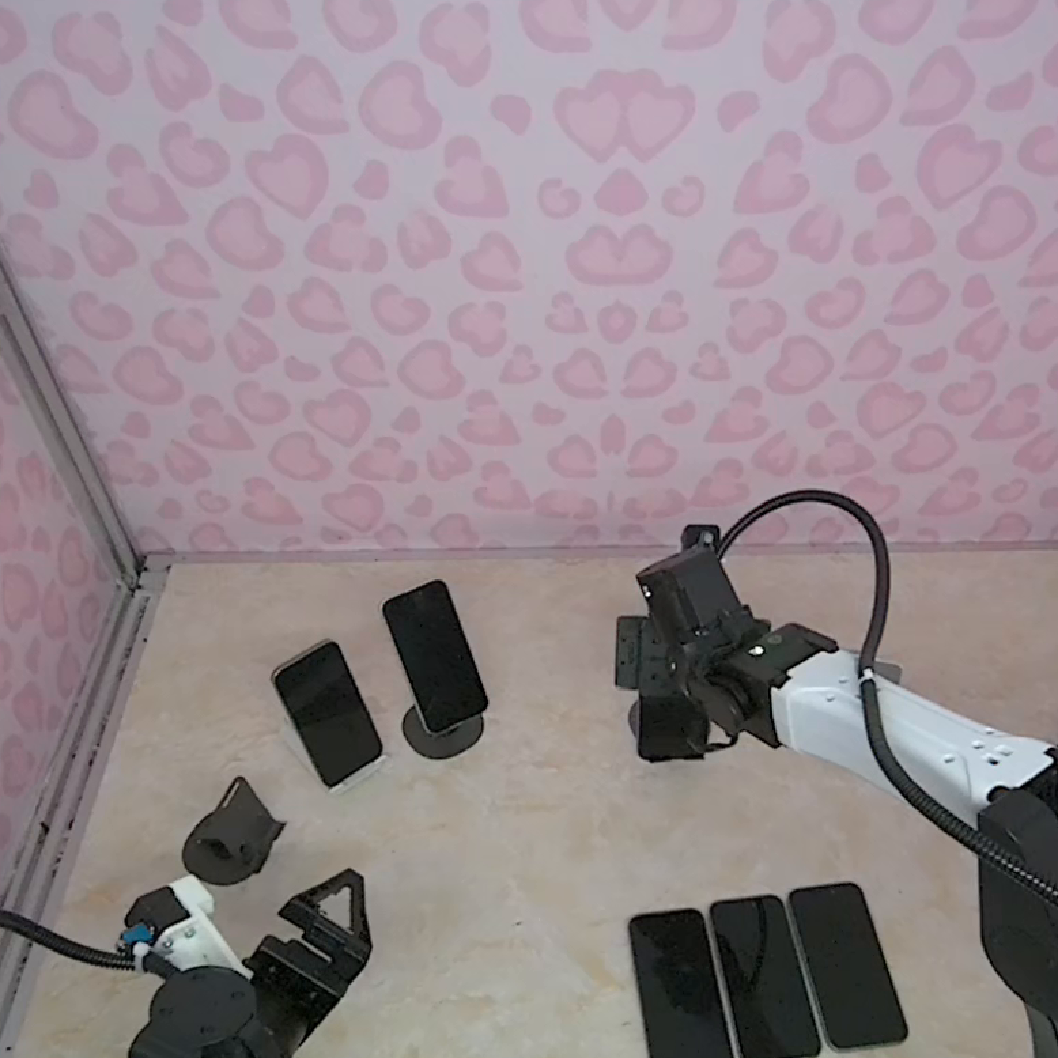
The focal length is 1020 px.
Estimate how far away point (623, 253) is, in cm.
98.0
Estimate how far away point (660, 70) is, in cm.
86.3
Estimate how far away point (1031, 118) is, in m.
0.888
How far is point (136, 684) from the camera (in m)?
1.116
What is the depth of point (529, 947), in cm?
92.0
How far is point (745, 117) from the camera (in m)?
0.890
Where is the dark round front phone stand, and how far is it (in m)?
(231, 845), 0.922 m
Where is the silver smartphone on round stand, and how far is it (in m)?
(437, 660), 0.987 m
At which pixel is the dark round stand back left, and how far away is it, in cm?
(444, 743), 104.9 cm
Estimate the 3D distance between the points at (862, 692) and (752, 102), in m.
0.558
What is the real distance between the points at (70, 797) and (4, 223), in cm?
55.5
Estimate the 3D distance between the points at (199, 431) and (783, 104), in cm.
67.9
